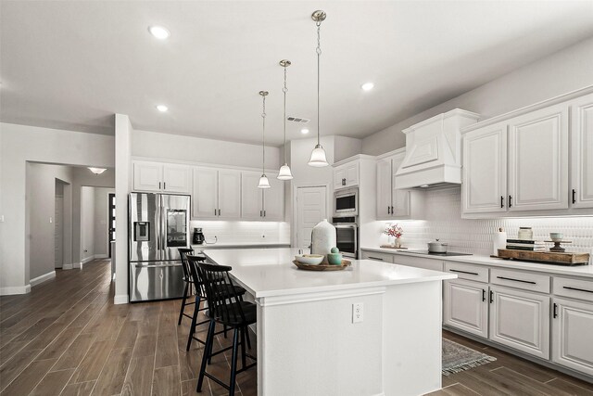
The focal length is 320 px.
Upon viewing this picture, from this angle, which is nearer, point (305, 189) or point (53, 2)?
point (53, 2)

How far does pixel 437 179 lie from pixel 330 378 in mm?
2601

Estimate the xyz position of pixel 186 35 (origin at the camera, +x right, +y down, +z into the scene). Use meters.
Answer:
(-0.97, -1.43, 2.82)

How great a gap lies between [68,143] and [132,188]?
1534 mm

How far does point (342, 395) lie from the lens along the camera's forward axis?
1.92 m

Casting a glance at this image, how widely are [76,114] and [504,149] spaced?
566 centimetres

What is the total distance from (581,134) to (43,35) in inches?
184

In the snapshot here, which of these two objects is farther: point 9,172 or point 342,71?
point 9,172

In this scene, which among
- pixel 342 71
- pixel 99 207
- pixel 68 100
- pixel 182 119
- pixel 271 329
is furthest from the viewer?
pixel 99 207

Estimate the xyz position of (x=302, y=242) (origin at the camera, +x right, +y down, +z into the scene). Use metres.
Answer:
(0.11, 0.83, 5.95)

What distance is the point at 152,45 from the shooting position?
2986mm

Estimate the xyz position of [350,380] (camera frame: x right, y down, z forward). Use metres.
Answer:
(0.33, 1.11, 1.95)

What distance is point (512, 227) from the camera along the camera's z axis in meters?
3.43

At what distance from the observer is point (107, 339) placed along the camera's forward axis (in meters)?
3.30

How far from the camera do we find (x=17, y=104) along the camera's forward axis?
4402 millimetres

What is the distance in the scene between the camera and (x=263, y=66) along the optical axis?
3389 mm

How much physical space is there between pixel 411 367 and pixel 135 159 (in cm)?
505

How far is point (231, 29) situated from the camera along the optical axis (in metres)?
2.74

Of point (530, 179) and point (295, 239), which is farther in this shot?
point (295, 239)

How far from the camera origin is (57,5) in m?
2.44

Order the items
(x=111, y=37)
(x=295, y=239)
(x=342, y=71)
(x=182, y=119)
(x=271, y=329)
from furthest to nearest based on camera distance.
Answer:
1. (x=295, y=239)
2. (x=182, y=119)
3. (x=342, y=71)
4. (x=111, y=37)
5. (x=271, y=329)

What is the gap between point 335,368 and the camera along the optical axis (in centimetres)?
191

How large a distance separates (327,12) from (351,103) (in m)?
1.99
